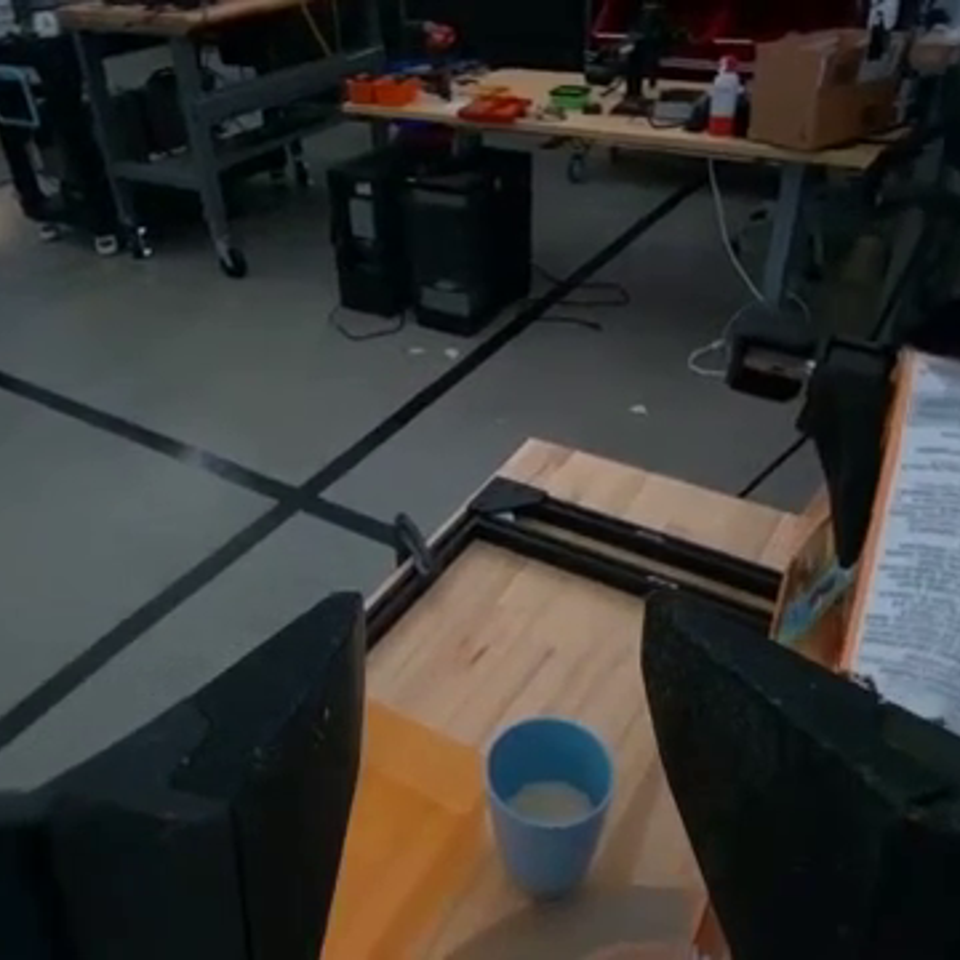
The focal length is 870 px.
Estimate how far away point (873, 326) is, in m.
0.36
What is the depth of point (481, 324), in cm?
320.0
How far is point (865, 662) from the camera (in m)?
0.29
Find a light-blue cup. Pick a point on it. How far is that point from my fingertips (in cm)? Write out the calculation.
Where the fingertips would meet: pixel (517, 639), depth ≈ 11.0 cm
Light-blue cup: pixel (548, 748), depth ≈ 55.2 cm
Ahead = object depth - fingertip depth = 55.2 - 11.0 = 44.2 cm
Right of the fingertips ≈ 6.0 cm
Down from the fingertips ≈ 14.7 cm
Total distance = sqrt(ahead^2 + right^2 + down^2) = sqrt(44.2^2 + 6.0^2 + 14.7^2) = 47.0 cm
